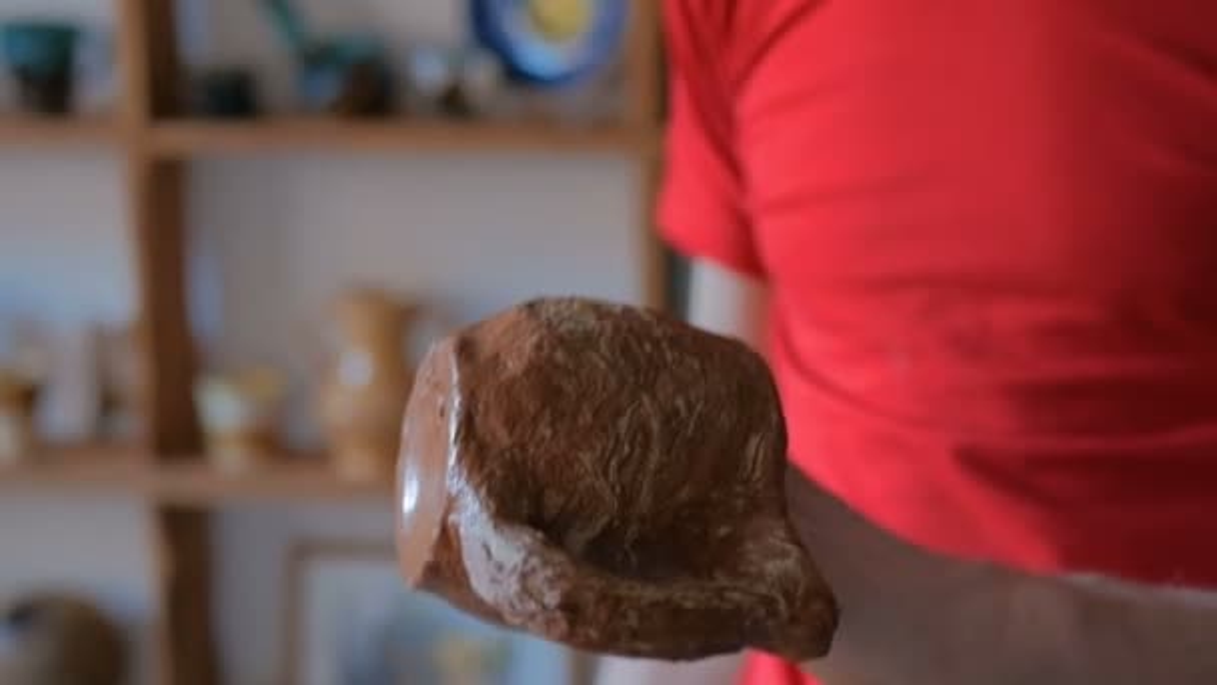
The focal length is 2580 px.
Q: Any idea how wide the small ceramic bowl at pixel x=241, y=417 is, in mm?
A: approx. 83 mm
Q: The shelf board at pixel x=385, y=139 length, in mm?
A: approx. 516 mm
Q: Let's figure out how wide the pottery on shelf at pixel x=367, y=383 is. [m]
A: approx. 0.091 m
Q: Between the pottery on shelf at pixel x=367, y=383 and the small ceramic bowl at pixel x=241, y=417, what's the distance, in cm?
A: approx. 14.4 cm
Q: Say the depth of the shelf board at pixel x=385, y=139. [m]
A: approx. 2.650 m
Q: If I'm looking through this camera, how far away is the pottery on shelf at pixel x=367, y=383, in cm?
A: approx. 271.5 cm
